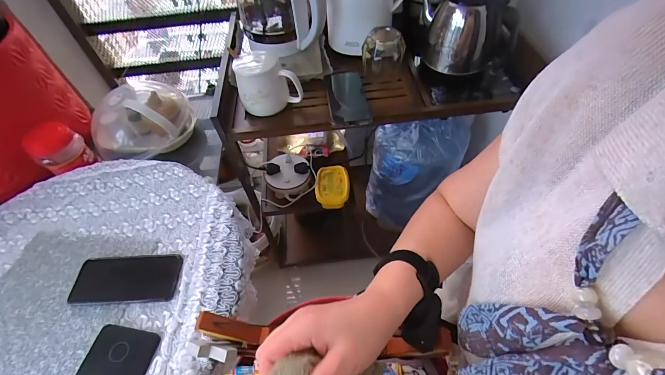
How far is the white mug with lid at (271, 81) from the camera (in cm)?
61.4
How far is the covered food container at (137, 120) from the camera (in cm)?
80.7
